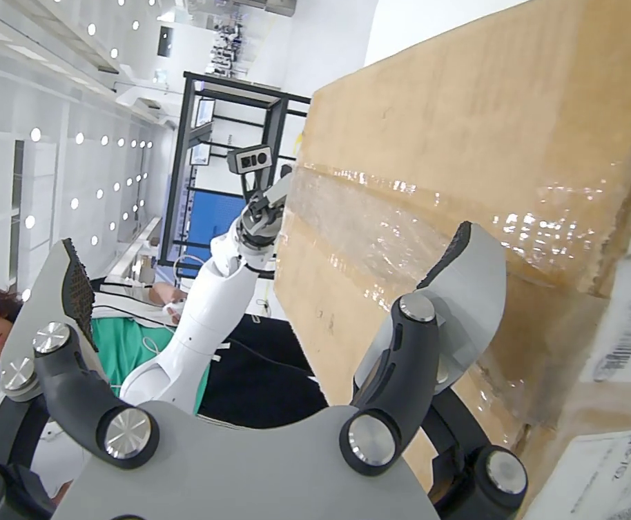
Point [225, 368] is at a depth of 90.6 cm.
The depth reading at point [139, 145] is 515.2 cm.
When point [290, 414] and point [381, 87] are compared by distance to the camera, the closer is point [381, 87].
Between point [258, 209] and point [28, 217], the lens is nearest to point [258, 209].
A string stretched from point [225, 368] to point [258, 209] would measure 58.8 cm.
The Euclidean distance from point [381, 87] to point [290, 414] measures 88.6 cm.
